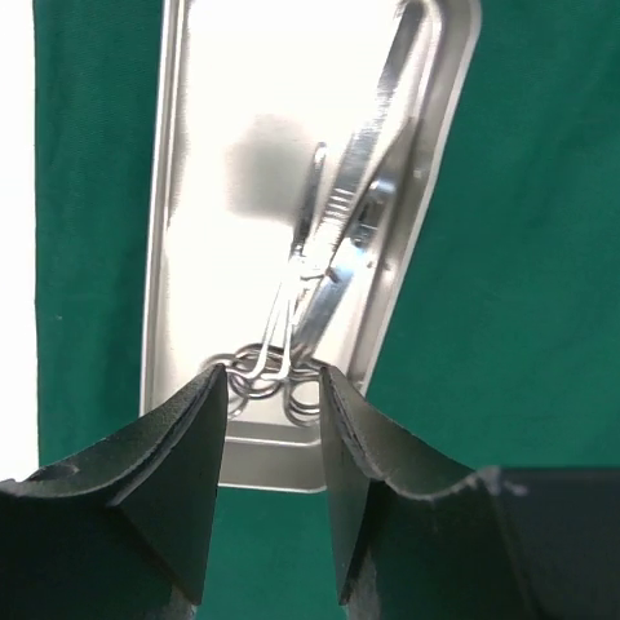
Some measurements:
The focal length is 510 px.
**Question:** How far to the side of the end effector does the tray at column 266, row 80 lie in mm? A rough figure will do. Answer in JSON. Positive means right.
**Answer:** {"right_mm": -5}

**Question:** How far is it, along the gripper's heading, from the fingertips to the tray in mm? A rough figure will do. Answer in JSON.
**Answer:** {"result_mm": 90}

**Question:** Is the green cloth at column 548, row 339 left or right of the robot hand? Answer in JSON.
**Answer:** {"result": "right"}

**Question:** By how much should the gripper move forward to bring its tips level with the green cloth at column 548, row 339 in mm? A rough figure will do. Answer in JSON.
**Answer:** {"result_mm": 59}

